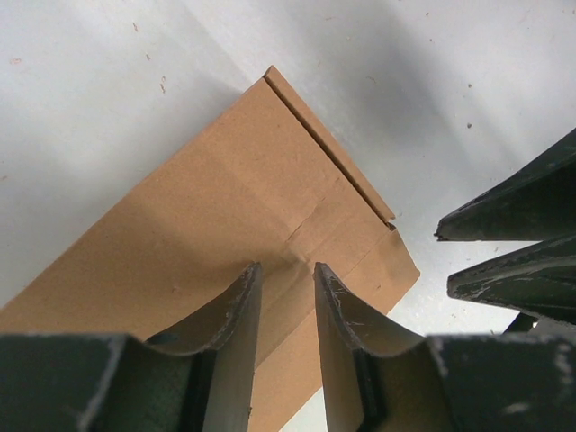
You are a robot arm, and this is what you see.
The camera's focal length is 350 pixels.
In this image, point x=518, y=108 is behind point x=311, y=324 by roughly 8.3cm.
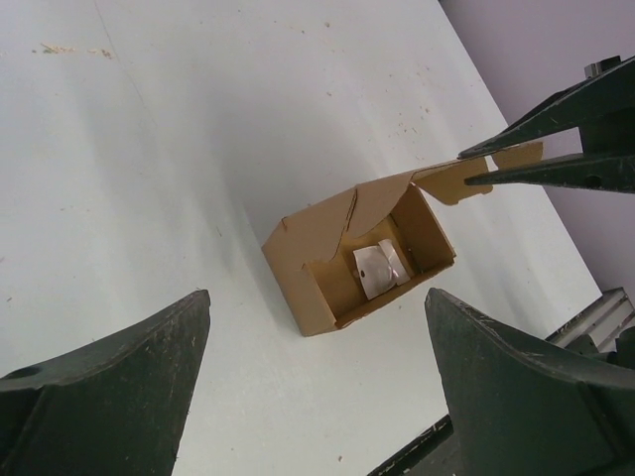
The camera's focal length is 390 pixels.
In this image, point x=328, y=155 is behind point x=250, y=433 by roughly 14.9cm.
